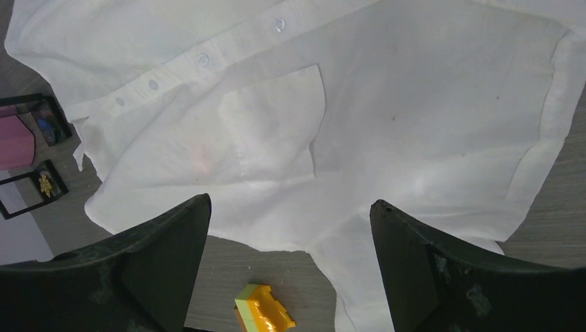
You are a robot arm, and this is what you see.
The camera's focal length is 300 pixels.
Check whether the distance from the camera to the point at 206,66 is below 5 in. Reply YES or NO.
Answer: NO.
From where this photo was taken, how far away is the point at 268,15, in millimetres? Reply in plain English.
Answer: The distance between the lens and the point at 268,15 is 265 mm.
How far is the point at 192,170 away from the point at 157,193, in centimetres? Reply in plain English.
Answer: The estimated distance from the point at 157,193 to the point at 192,170 is 7.7 cm.
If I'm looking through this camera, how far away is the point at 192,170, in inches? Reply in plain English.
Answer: Relative to the camera, the point at 192,170 sits at a depth of 14.4 in.
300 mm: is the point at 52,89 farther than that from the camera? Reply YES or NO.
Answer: YES.
